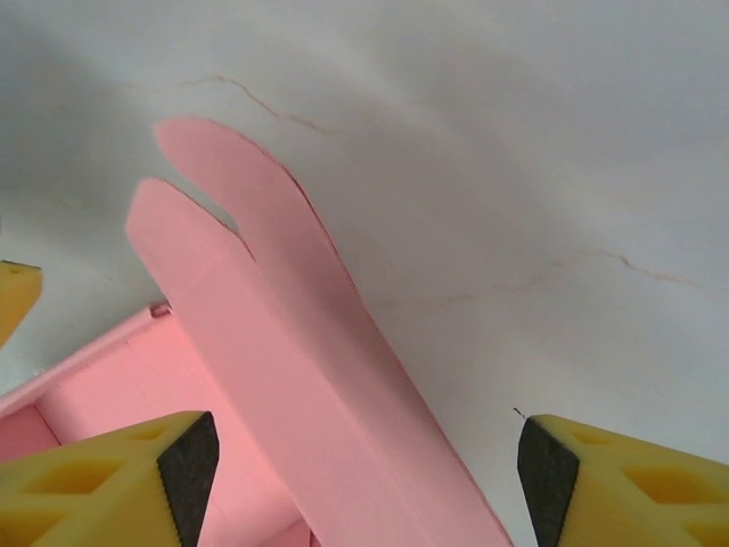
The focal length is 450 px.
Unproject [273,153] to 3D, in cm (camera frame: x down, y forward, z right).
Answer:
(-6.8, 25.2, -5.0)

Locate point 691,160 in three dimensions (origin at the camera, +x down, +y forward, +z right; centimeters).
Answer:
(-6.8, 26.6, 19.8)

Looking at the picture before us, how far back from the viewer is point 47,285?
0.814 feet

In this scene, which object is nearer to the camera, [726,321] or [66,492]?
[66,492]

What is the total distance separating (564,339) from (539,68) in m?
0.159

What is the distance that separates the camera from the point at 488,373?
265 mm

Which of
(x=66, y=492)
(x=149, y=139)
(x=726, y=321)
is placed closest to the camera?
(x=66, y=492)

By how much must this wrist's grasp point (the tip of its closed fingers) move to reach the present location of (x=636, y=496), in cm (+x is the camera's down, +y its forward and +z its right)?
(-0.4, -3.4, 3.6)

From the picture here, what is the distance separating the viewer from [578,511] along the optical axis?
2.77 inches

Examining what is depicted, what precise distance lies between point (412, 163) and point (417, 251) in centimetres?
5.0

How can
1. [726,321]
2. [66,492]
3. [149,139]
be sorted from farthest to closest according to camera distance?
[726,321]
[149,139]
[66,492]

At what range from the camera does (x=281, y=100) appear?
25.1 cm

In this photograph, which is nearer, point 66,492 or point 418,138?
point 66,492

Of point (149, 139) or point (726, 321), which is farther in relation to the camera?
point (726, 321)

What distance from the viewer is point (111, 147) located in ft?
0.811

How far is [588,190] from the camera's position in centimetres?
26.3

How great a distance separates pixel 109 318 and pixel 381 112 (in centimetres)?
19.3

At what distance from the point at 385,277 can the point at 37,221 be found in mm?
197

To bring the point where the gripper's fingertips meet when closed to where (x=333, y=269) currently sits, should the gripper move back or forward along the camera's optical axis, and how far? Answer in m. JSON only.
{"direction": "forward", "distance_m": 0.163}

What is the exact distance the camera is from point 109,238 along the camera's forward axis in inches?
9.80

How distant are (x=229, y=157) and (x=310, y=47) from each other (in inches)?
3.04

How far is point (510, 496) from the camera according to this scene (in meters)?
0.269

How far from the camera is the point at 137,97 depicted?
0.810 ft

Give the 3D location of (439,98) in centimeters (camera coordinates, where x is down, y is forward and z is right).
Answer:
(-10.0, 25.6, 4.4)

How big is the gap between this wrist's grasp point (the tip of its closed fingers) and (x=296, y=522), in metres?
0.204

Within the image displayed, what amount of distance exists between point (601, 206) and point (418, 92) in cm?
12.8

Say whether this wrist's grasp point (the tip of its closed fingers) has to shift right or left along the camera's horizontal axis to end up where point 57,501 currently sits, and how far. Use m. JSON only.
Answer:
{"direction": "left", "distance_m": 0.041}
